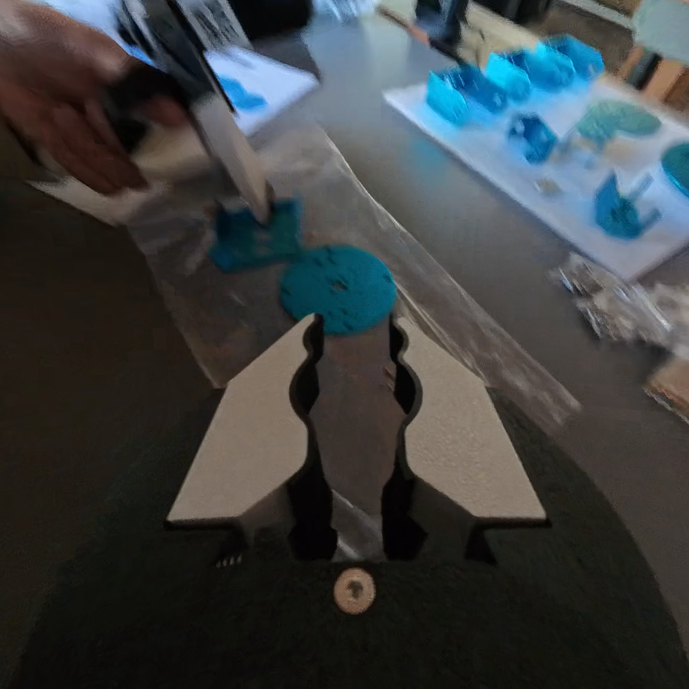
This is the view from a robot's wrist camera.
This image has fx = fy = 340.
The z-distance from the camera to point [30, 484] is seventeen centimetres.
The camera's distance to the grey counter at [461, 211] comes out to twenty-nine centimetres.
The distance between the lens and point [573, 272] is twenty-five centimetres.
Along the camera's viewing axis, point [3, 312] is twenty-two centimetres out.
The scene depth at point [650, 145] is thirty-six centimetres.
